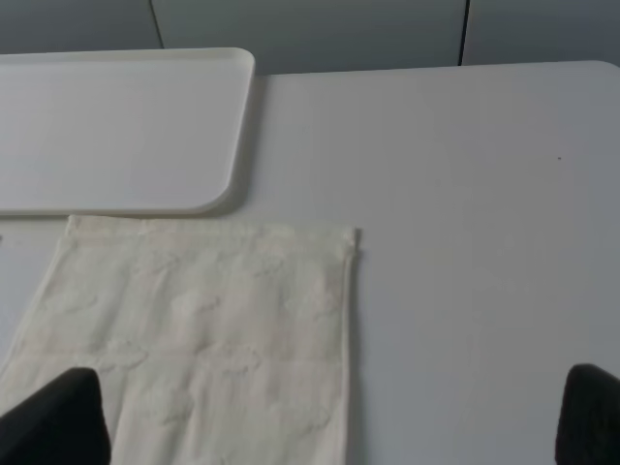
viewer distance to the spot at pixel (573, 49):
67.5 cm
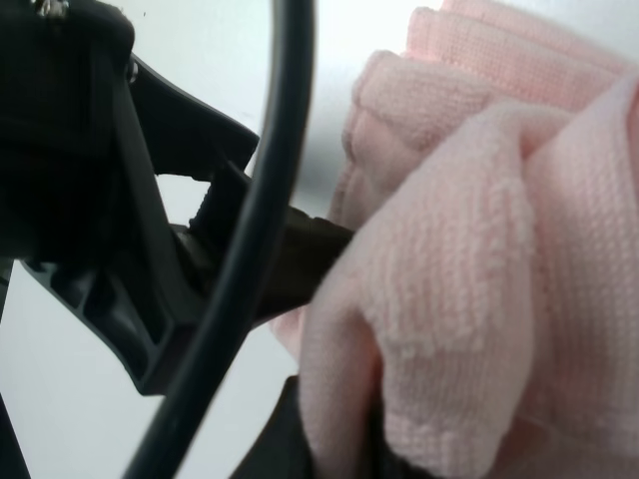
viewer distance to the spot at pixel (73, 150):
12.3 cm
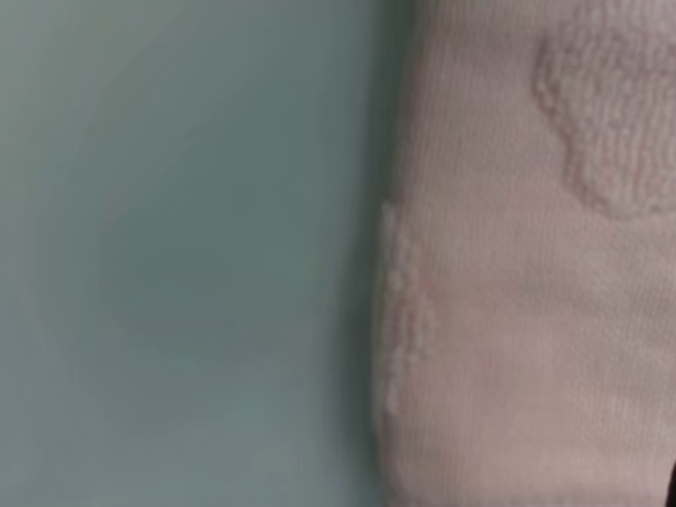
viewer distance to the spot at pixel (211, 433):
16.0 cm
